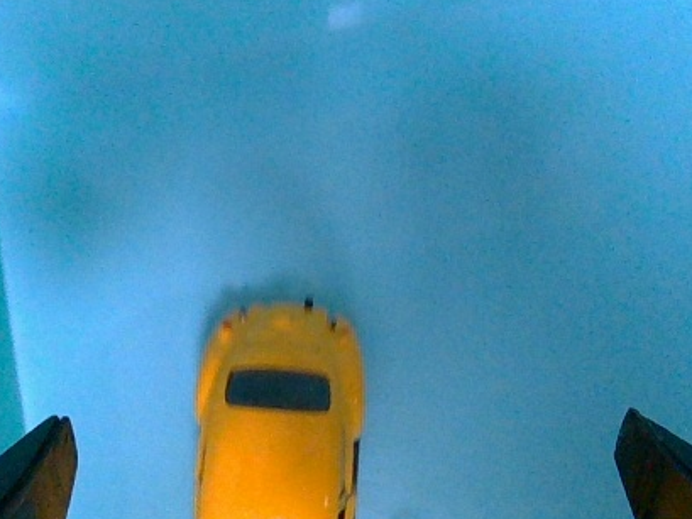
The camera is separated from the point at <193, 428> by 19.8 cm.
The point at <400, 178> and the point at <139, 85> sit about 8.4 cm from each other.
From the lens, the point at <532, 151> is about 20.9 cm away.
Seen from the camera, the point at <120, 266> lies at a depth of 20.1 cm.
